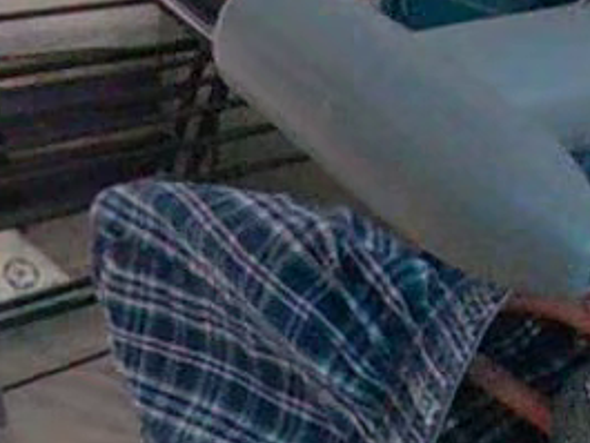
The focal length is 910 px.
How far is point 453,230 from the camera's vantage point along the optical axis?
11.7 centimetres

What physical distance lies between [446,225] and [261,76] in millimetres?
41

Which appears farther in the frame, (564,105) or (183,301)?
(183,301)

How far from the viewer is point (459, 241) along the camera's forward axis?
0.117 metres

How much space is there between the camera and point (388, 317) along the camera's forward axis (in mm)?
267

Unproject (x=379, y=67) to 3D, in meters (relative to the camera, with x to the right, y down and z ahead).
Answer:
(0.011, -0.021, 0.129)

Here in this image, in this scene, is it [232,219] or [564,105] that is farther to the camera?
[232,219]

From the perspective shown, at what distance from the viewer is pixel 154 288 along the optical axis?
1.143 ft

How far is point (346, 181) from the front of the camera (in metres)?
0.130

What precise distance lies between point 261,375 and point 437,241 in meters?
0.203

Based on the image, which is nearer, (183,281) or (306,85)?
(306,85)

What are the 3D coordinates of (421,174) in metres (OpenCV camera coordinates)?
(0.016, -0.006, 0.120)

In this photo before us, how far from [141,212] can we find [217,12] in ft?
0.656

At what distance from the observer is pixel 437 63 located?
13.0cm

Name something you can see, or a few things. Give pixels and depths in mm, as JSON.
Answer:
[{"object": "grey corner joint", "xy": [410, 136], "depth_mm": 122}]

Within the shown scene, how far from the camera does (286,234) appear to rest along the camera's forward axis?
29.4 centimetres

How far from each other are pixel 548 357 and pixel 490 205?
0.143 m

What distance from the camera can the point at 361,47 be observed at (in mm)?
132
